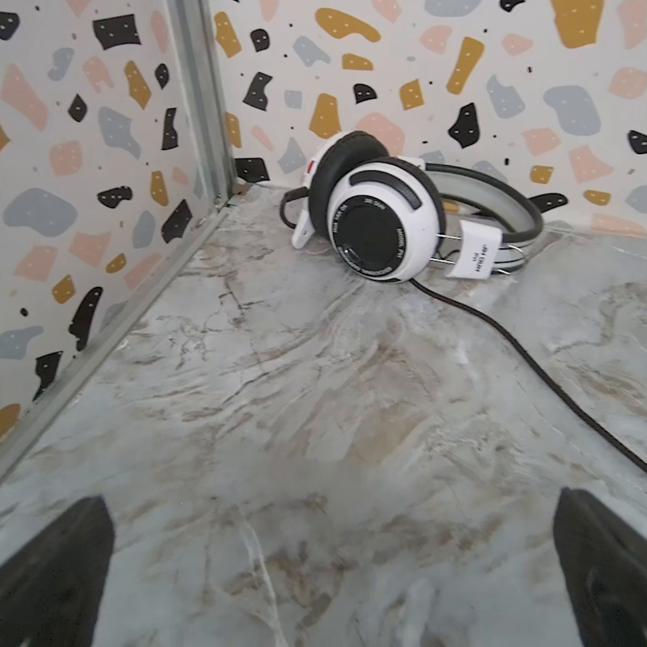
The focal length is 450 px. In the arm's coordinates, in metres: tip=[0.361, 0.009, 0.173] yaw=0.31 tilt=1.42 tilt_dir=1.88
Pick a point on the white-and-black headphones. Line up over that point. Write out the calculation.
White-and-black headphones: at (385, 217)
Spot straight below the gripper: below the picture
Gap right in the picture ≈ 0.043 m
Gap up in the picture ≈ 0.256 m
Picture right, in the arm's axes = (cos(yaw), sin(yaw)) = (cos(0.31), sin(0.31)) = (0.952, 0.305)
Picture up, in the arm's axes = (-sin(yaw), cos(yaw)) = (-0.305, 0.952)
Move = gap right · picture right + gap up · picture up = 0.043 · (0.952, 0.305) + 0.256 · (-0.305, 0.952) = (-0.037, 0.257) m
Target = tip + move = (0.361, 0.009) + (-0.037, 0.257) = (0.324, 0.266) m
Distance to move = √((-0.037)² + 0.257²) = 0.260 m
Lined up before the move (within 0.02 m)? 0.260 ≥ 0.02, so no
